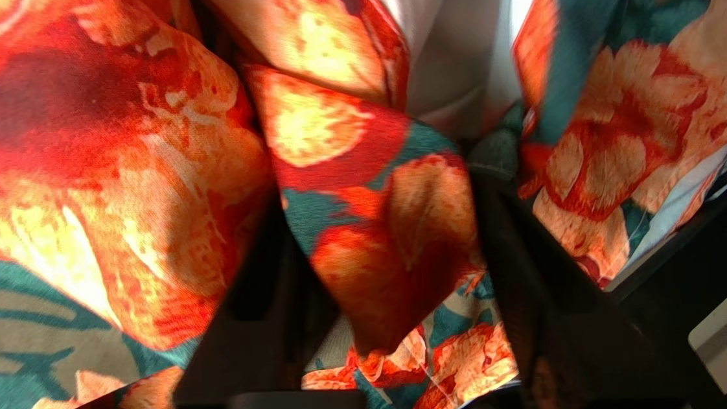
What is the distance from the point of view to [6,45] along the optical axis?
0.07 metres

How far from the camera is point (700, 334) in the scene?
253mm

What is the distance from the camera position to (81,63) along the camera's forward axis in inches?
2.93

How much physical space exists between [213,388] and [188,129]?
1.93 inches

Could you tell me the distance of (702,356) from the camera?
0.836 ft

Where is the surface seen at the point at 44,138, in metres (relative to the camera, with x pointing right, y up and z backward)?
(-0.059, 0.012, -0.076)

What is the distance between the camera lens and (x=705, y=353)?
255 millimetres

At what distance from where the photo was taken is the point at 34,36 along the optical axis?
0.07 m

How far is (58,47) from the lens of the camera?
7.4 cm

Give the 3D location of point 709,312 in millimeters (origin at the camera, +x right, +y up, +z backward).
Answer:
(208, -65, -253)

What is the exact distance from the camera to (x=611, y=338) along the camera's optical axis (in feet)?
0.26

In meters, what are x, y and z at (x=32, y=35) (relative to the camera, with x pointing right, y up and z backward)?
(-0.059, 0.030, -0.073)

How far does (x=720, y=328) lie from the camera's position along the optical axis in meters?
0.26
